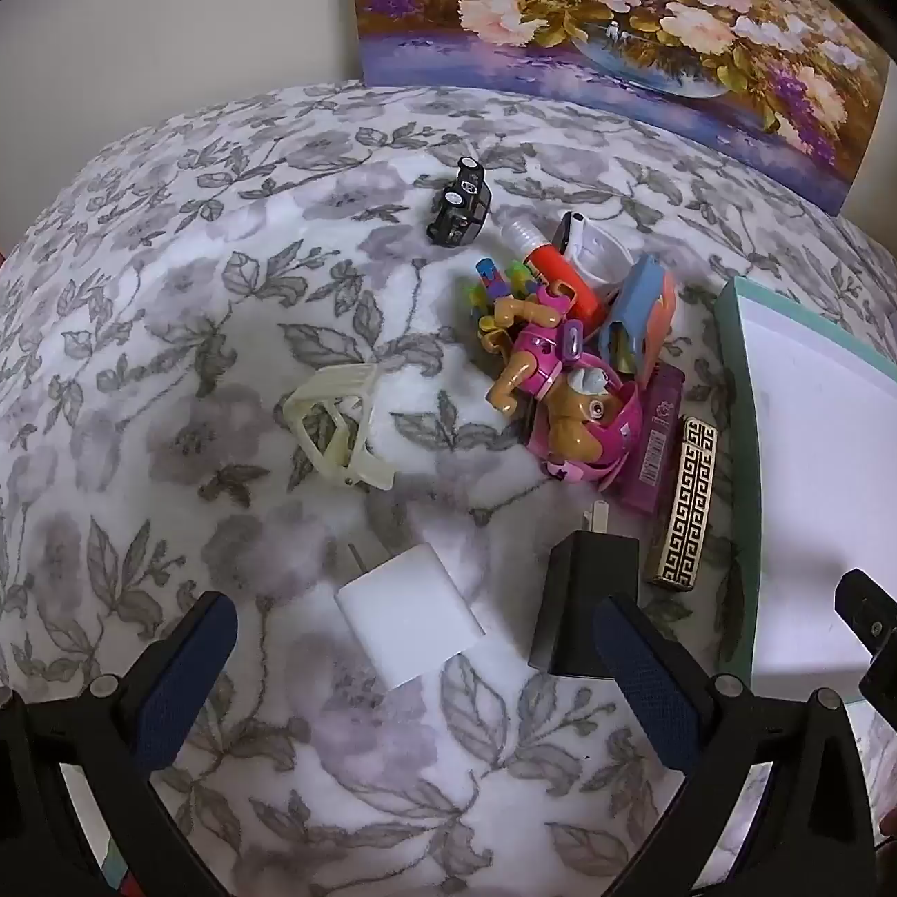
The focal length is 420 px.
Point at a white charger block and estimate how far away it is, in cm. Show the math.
Location: (405, 611)
Opposite edges: (360, 645), (456, 588)
Size in the image = sqrt((456 - 360)^2 + (645 - 588)^2) = 112 px
Physical size ≈ 4.0 cm
Distance from the camera = focal length * physical size / size in the image = 420 * 4.0 / 112 = 15.0 cm
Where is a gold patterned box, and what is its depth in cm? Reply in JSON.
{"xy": [673, 559], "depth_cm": 15.0}
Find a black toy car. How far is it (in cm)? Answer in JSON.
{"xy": [462, 207], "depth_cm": 20.1}
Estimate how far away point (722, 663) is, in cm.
14.0
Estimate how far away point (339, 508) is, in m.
0.184
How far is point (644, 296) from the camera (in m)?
0.167
